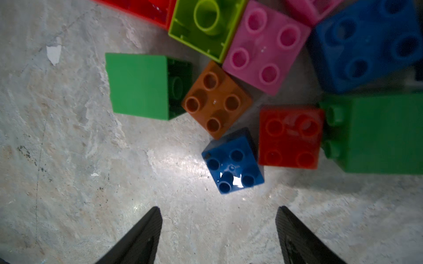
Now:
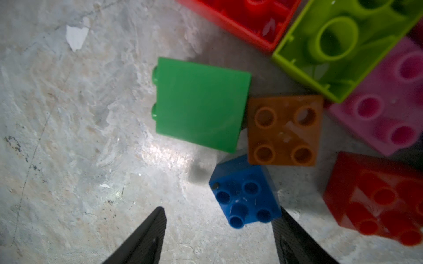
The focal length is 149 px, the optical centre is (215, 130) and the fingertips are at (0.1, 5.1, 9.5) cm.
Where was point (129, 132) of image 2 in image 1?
[104, 123]
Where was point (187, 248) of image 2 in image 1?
[167, 220]
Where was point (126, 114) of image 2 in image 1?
[98, 108]
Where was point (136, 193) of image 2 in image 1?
[119, 176]
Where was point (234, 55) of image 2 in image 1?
[163, 43]
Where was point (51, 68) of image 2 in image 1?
[41, 82]
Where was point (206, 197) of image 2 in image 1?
[171, 169]
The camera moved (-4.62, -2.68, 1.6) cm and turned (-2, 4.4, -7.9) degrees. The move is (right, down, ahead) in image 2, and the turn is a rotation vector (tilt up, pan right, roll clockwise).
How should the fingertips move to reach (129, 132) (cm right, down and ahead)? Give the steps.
In image 1: (104, 123)
Lens distortion: small
With the camera's turn undone = (104, 123) rotated by (2, -4.4, 7.9) degrees = (87, 100)
Shift in x = 87 - 129 = -42 px
Pixels from centre = 87 - 215 = -128 px
Depth = (focal length * move right - pixels from centre * move ahead) / shift = (149 * (-4.62) - (-128) * 1.6) / (-42) = (-688.38 - (-204.8)) / (-42) = -483.58 / (-42) = 11.5 cm
Right of the camera = (x - centre x) * depth / focal length = (129 - 215) * 11.5 / 149 = -6.6 cm
Down from the camera = (y - centre y) * depth / focal length = (132 - 130) * 11.5 / 149 = 0.2 cm
Offset = (right, down, depth) - fingertips = (-6.6, 0.2, 11.5) - (0.1, 5.1, 9.5) = (-6.7, -4.9, 2.0) cm
Between the fingers? no
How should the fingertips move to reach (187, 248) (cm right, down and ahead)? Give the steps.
In image 1: (167, 220)
Lens distortion: small
With the camera's turn undone = (167, 220) rotated by (2, -4.4, 7.9) degrees = (143, 207)
Shift in x = 143 - 187 = -44 px
Pixels from centre = 143 - 215 = -72 px
Depth = (focal length * move right - pixels from centre * move ahead) / shift = (149 * (-4.62) - (-72) * 1.6) / (-44) = (-688.38 - (-115.2)) / (-44) = -573.18 / (-44) = 13.0 cm
Right of the camera ~ -2.5 cm
Down from the camera ~ 9.7 cm
Offset = (right, down, depth) - fingertips = (-2.5, 9.7, 13.0) - (0.1, 5.1, 9.5) = (-2.6, 4.6, 3.5) cm
Between the fingers? no
